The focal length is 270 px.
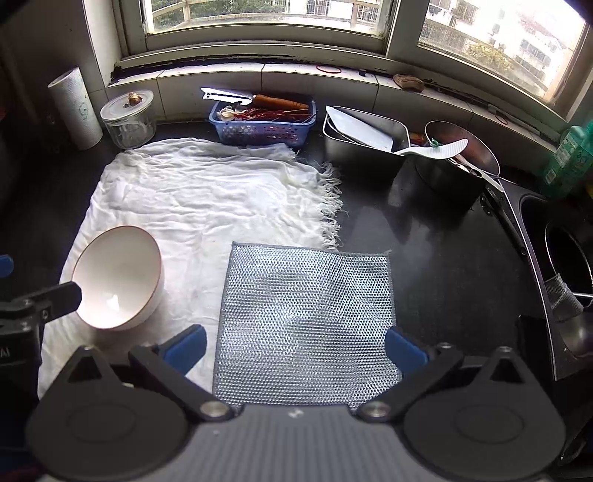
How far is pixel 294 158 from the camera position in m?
0.397

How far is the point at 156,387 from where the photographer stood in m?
0.064

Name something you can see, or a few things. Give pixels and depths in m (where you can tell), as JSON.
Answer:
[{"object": "sink", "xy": [567, 267]}, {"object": "silvery mesh scouring cloth", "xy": [304, 318]}, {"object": "dark counter", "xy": [426, 259], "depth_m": 0.337}]

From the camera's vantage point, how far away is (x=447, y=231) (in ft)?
1.199

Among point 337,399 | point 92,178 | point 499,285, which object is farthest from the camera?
point 92,178

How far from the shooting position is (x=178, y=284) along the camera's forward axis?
29.8 centimetres

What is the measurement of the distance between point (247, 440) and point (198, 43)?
0.615 m

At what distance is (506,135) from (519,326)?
401mm

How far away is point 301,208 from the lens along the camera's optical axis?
1.187 feet

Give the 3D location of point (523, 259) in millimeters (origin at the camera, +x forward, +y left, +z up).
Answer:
(354, -391, 5)

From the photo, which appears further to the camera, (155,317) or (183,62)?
(183,62)

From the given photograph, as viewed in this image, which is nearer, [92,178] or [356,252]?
[356,252]

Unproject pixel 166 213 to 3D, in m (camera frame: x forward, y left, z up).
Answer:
(0.344, 0.176, 0.066)

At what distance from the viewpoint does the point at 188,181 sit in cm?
37.6

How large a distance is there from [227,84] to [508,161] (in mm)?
618

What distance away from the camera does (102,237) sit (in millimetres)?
255

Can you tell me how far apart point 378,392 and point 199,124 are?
0.517 metres

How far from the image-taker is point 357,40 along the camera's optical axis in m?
0.391
